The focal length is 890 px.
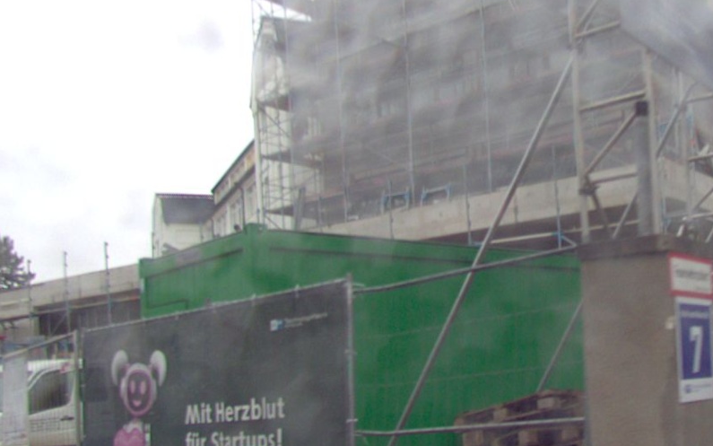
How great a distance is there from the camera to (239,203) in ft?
249

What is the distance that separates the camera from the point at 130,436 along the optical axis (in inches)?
290

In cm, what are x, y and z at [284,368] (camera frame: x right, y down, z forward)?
(-48, 96, 611)

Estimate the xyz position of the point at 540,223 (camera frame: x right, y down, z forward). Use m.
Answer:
(4.59, 0.01, 22.08)

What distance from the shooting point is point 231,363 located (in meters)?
6.55

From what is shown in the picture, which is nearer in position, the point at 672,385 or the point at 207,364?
the point at 672,385

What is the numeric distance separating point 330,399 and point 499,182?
24.5 metres

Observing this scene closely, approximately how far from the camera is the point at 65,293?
3664cm

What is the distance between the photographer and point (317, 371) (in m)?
5.82

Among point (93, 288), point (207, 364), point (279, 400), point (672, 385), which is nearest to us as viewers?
point (672, 385)

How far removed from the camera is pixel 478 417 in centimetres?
905

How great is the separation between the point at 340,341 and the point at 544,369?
5027 millimetres

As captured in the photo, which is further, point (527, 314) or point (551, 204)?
point (551, 204)

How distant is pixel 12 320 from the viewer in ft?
129

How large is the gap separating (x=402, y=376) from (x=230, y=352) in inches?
109

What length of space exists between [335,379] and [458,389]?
12.7 ft

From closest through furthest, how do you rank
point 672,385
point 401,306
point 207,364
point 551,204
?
point 672,385 < point 207,364 < point 401,306 < point 551,204

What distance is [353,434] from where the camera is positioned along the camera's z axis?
5.46m

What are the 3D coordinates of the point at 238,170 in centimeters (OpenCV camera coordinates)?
(-928, -399, 7584)

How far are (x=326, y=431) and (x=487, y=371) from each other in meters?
4.20

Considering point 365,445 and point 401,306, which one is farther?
point 401,306

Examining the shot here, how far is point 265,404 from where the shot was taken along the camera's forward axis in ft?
20.2

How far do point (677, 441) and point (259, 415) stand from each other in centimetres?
311
